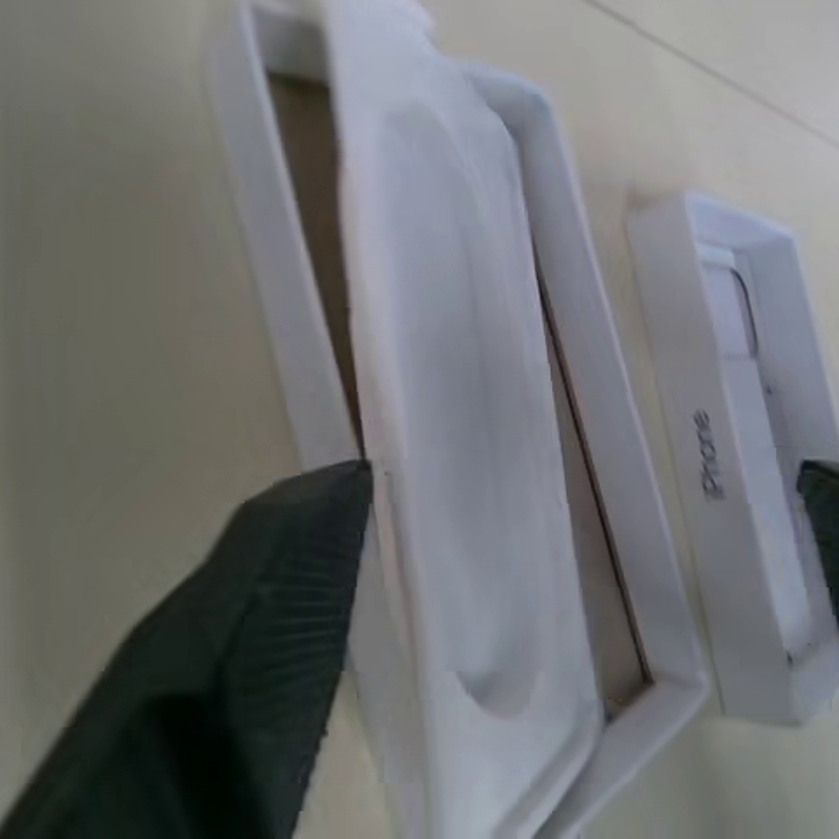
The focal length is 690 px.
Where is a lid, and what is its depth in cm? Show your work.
Pixel: (733, 474)
Edges: (707, 198), (807, 720)
Size in pixels = √((807 - 707)² + (720 - 198)²) = 531 px
Real size ≈ 19.6 cm
Depth = focal length × real size / size in pixels = 690 × 19.6 / 531 = 25.5 cm
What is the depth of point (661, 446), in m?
0.25
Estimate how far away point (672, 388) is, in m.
0.26
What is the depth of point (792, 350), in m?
0.32
